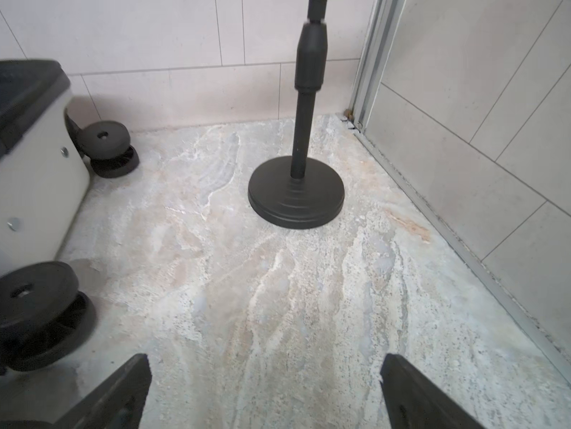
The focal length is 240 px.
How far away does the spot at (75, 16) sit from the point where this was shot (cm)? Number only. 30.3
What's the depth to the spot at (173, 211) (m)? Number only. 0.264
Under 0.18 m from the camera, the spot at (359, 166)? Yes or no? No
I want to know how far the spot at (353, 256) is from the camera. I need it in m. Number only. 0.238
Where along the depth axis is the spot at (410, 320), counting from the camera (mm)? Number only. 199
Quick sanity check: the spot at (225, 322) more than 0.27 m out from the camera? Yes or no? No
